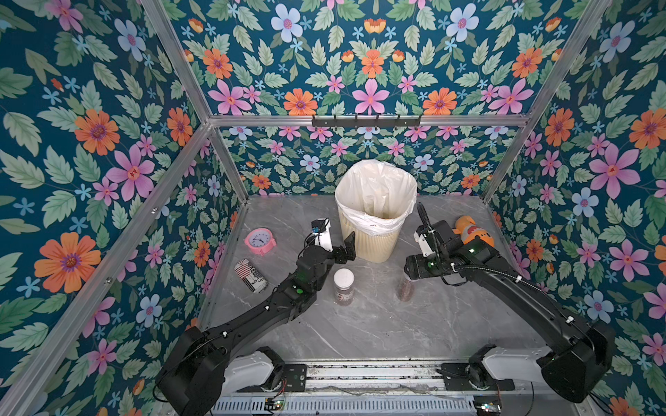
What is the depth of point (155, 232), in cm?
73.4
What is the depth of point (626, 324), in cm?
64.1
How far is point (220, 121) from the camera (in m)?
0.928
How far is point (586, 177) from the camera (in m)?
0.744
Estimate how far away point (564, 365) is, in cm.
41.0
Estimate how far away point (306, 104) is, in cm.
90.9
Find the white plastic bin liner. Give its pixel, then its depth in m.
(379, 196), 0.987 m
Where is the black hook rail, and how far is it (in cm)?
(335, 122), 93.8 cm
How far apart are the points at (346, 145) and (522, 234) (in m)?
0.798
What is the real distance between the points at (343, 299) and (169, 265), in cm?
55.5
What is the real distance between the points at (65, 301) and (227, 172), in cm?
71.7
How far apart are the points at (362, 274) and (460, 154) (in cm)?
65.8
